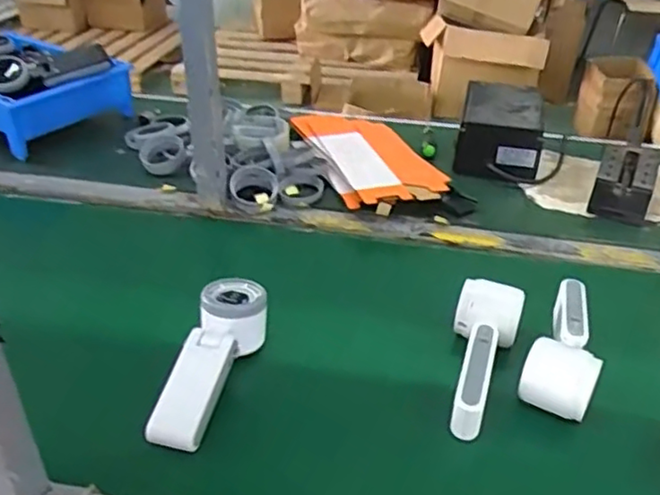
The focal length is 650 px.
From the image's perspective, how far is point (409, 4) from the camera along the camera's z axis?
9.128 feet

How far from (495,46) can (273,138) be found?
200.4 centimetres

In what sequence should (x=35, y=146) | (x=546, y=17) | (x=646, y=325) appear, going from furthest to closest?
(x=546, y=17) → (x=646, y=325) → (x=35, y=146)

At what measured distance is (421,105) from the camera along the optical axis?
2446 millimetres

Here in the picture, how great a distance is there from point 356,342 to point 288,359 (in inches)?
3.05

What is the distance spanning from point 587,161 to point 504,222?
9.13 inches

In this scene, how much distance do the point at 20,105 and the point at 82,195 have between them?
0.504ft

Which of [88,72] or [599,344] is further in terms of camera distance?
[599,344]

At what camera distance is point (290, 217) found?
0.814 meters

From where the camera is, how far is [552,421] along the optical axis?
563 mm

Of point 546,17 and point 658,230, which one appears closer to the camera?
point 658,230

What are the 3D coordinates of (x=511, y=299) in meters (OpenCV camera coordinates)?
(0.170, 0.049, 0.609)

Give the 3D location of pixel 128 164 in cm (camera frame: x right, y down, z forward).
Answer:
(-32.8, -13.5, 107.5)

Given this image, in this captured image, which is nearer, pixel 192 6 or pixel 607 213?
pixel 192 6

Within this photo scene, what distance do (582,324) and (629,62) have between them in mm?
2204

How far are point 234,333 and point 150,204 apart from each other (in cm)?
32.2

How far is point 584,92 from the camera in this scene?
101.50 inches

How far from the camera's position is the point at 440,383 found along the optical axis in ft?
2.077

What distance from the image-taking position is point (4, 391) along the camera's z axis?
1.345 feet

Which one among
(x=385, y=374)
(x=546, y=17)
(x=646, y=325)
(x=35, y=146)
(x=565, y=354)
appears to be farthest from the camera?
(x=546, y=17)

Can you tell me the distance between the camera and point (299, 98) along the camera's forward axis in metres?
2.857

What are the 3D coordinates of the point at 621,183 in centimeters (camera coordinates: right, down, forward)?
(35.8, -7.9, 79.4)

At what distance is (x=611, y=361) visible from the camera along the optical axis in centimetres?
109.5
